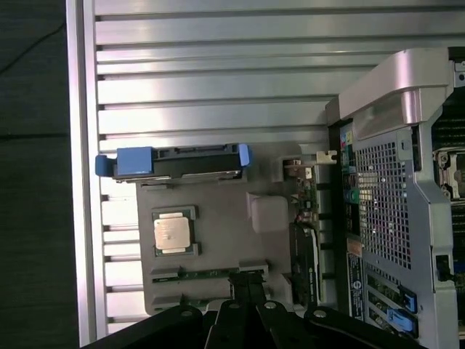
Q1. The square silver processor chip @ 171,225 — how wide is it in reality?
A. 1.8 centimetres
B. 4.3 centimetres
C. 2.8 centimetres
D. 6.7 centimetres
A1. B

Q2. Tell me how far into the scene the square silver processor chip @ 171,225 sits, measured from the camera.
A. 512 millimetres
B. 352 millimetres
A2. B

